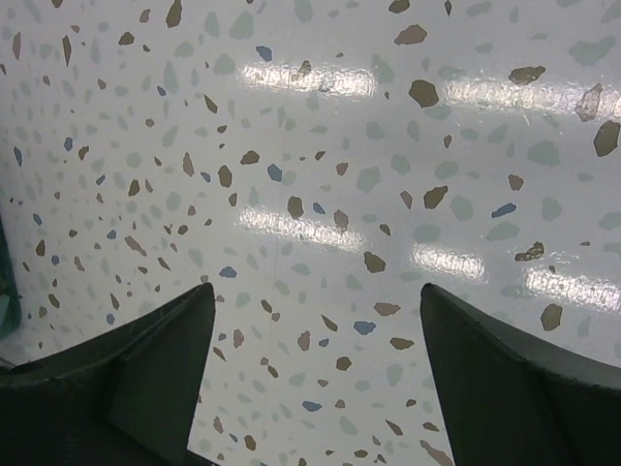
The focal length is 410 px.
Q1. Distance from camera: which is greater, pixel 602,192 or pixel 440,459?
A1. pixel 440,459

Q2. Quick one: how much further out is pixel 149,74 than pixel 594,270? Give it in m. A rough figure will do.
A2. approx. 0.11 m

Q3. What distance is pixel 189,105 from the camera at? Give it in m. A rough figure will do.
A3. approx. 0.35 m

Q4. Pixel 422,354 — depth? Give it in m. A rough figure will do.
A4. approx. 0.31 m

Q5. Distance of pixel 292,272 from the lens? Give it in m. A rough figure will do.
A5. approx. 0.35 m

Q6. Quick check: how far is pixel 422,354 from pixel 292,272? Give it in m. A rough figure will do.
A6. approx. 0.12 m

